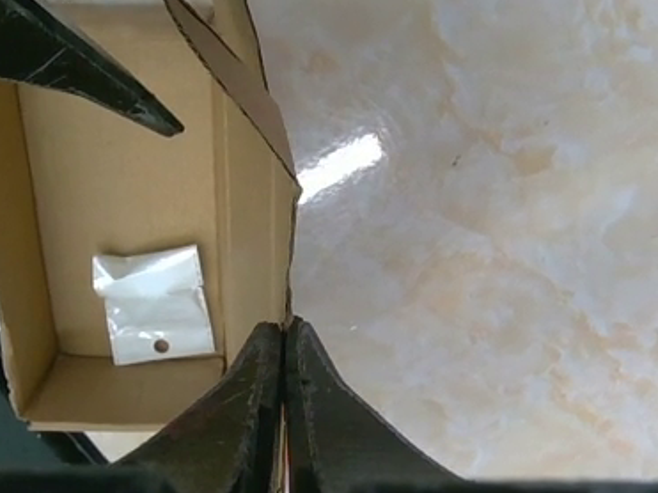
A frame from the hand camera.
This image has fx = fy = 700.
| viewer distance to the point at (13, 195) | 30 cm. |
| viewer distance to the point at (527, 158) | 34 cm. |
| viewer distance to the point at (642, 231) | 36 cm. |
| viewer distance to the point at (446, 62) | 31 cm. |
